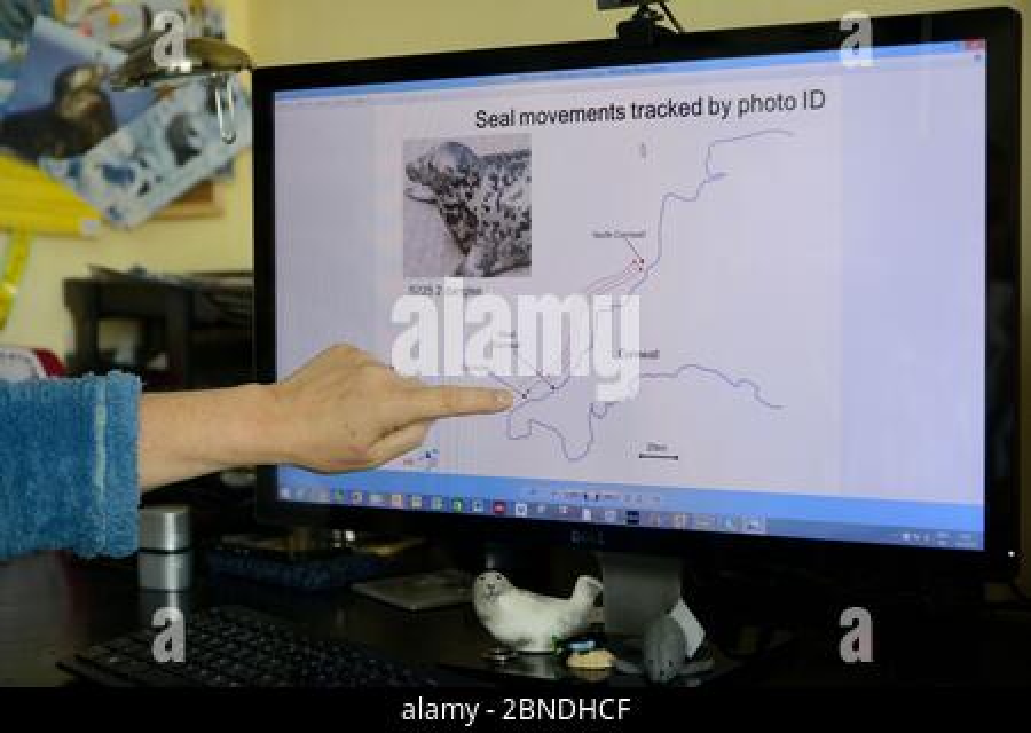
what is distance of the spot at pixel x=759, y=232 to the camera
Answer in feet. -> 3.9 ft.
Could you estimate how far the computer keyboard is from the camera, in feet? -> 3.9 ft.
I need the actual distance from the spot at pixel x=372, y=571 to the white seal figurine at x=532, y=612, not the on-screen one. Answer in feet. -> 0.8 ft.
Checking: how far is the lamp from my camera right now, in feet? -> 4.9 ft.
Tell me how far into the scene the white seal figurine sits, measured from the camera. Answer in feet. -> 4.0 ft.
what is distance of the computer monitor to the camera
Answer in feet. -> 4.0 ft.
What's the camera depth reading for the monitor stand, in feet? -> 4.2 ft.
The spot at pixel x=777, y=541 and the spot at pixel x=372, y=571: which of them is farther from the lens? -> The spot at pixel x=372, y=571.
